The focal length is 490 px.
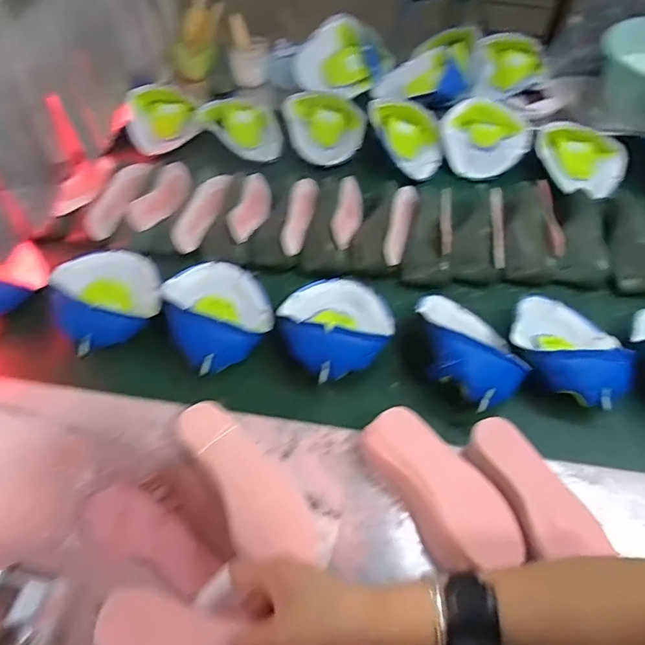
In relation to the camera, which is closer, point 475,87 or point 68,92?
point 68,92

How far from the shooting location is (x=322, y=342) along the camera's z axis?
2.258 feet

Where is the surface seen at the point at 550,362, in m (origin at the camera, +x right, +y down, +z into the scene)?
(0.305, 0.054, 0.664)

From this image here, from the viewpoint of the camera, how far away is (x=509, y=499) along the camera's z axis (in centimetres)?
55.3

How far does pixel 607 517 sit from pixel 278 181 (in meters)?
0.852

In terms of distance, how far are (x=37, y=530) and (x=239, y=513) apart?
248 millimetres

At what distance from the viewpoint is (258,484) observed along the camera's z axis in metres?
0.527

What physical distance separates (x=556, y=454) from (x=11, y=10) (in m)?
1.018

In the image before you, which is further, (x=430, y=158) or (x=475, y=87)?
(x=475, y=87)

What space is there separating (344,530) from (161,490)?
0.226 meters

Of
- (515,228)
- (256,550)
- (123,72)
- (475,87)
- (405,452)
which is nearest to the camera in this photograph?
(256,550)

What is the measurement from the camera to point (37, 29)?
78.1cm

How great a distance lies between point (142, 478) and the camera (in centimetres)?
61.1

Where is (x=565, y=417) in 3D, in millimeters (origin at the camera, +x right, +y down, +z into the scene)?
(337, 131, 685)

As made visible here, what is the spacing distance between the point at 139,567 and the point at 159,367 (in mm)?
322

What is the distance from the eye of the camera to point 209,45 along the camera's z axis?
3.943ft

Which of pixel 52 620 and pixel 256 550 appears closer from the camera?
pixel 52 620

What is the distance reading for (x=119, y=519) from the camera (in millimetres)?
579

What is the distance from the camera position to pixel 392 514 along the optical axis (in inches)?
23.66

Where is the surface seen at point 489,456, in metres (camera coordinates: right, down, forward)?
(0.194, 0.157, 0.577)

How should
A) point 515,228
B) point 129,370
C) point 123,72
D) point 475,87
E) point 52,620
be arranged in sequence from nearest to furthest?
point 52,620 → point 129,370 → point 515,228 → point 123,72 → point 475,87

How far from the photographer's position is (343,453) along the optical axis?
0.642 meters
